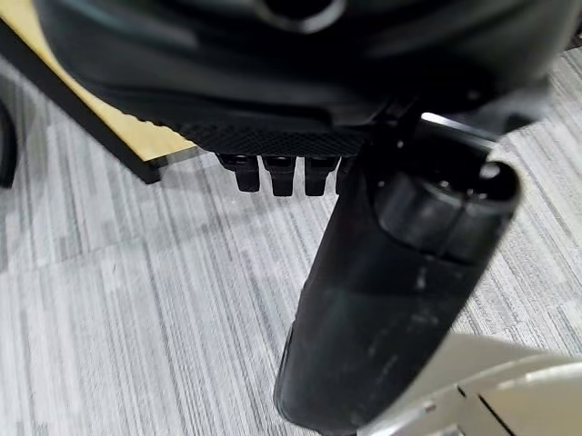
Given point (x=330, y=408) and point (x=36, y=213), return the one farther from the camera. point (x=36, y=213)
How far back from the lens is point (x=558, y=216), in centimeters? 66.7
Who is nearer to the camera, point (x=67, y=95) or point (x=94, y=243)? point (x=67, y=95)
depth check: point (x=346, y=421) vs point (x=245, y=209), which is farther point (x=245, y=209)
What's the straight distance from point (x=36, y=213) over to point (x=67, y=95), in centimeters? 42.3
